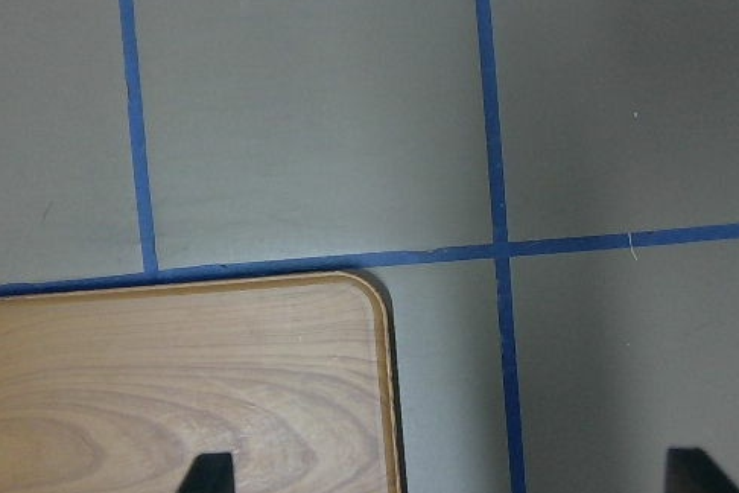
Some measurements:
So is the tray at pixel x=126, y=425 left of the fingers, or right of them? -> left
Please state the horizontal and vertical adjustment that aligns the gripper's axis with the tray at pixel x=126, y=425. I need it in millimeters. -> left by 198, down by 126
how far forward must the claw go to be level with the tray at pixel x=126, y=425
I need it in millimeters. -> 323
